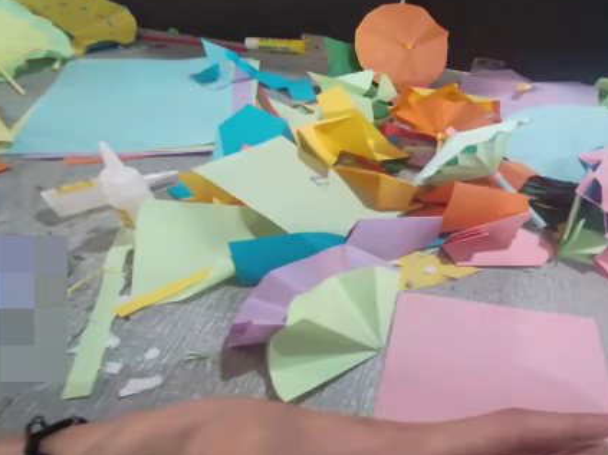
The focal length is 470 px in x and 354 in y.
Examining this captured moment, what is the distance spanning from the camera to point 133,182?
0.37 metres

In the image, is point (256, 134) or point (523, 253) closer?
point (523, 253)

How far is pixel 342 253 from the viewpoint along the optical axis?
13.07 inches

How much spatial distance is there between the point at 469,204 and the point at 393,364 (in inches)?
7.11

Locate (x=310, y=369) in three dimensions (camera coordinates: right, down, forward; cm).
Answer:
(0.5, 11.3, 28.0)

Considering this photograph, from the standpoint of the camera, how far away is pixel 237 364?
0.983 feet

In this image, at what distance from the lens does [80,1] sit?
78.1 cm

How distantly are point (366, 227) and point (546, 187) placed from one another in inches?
9.25

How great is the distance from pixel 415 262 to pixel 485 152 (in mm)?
138

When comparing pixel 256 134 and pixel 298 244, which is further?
pixel 256 134

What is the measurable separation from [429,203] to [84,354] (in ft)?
1.00

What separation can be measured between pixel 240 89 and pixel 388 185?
0.35 m

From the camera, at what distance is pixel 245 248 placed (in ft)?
1.16

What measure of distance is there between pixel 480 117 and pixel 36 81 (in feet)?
1.85

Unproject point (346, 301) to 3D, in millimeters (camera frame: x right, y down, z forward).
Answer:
(29, 64, 300)

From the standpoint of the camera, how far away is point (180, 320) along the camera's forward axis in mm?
331

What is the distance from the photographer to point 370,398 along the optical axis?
0.27 meters

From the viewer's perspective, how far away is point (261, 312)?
316 mm

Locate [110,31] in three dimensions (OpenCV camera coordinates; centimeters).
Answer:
(-29.6, -41.4, 82.6)

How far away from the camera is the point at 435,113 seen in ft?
1.50
